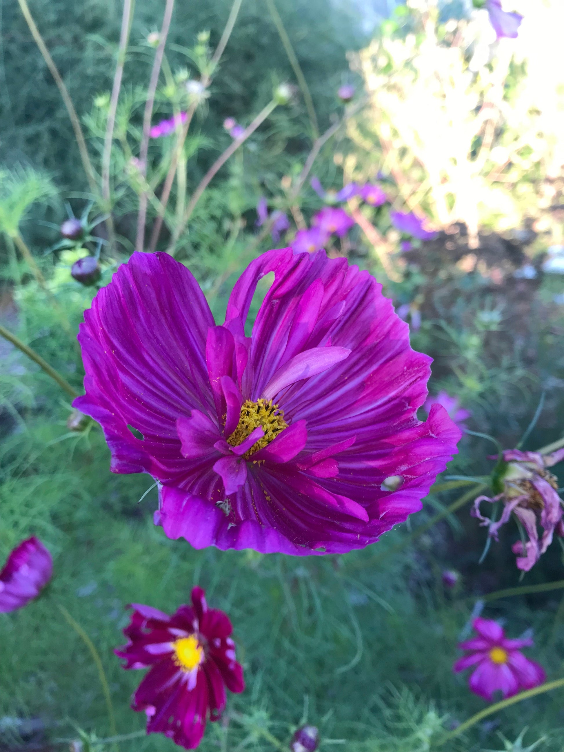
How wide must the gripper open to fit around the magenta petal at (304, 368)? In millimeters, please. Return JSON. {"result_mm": 5}
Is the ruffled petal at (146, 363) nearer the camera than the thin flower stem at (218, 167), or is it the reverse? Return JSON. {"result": "ruffled petal"}
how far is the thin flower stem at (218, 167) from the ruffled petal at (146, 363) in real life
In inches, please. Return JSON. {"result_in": 7.0}
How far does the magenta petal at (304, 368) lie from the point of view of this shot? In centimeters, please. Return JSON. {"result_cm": 12.5}
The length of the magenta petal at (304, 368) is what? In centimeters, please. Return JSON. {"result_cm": 2.0}
